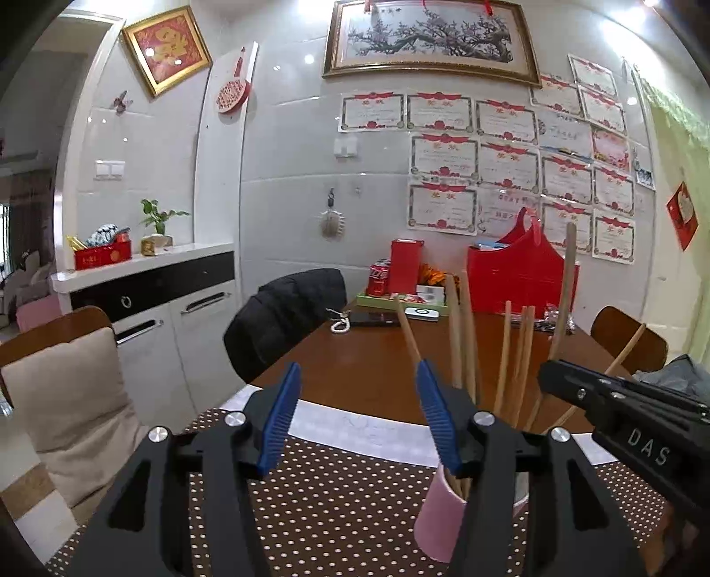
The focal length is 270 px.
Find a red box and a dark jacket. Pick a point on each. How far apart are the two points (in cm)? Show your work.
Red box: at (405, 255), depth ~ 93.8 cm
Dark jacket: at (287, 309), depth ~ 70.3 cm
Offset in the image plane ~ 39.4 cm
Depth offset = 93.8 - 70.3 = 23.5 cm
Distance = sqrt(offset in the image plane**2 + depth offset**2) = sqrt(39.4**2 + 23.5**2) = 45.9 cm
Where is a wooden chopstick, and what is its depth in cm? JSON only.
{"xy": [568, 413], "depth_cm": 14.5}
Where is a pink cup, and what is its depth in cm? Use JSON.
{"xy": [437, 525], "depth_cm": 14.7}
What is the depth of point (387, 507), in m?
0.219
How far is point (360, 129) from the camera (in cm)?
98.8
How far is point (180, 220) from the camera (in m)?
1.231
